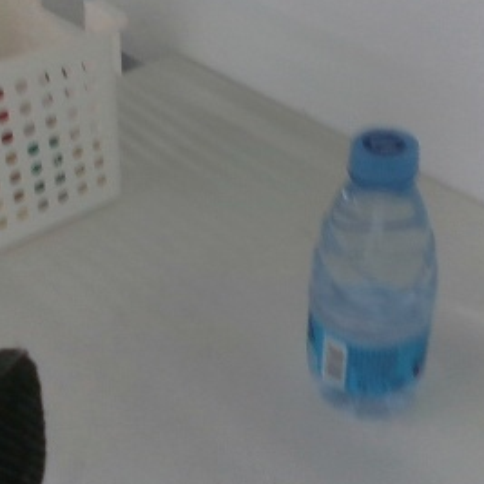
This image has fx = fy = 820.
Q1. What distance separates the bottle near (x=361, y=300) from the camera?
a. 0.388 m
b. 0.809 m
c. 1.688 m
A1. a

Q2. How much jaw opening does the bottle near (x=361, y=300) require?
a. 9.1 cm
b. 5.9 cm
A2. b

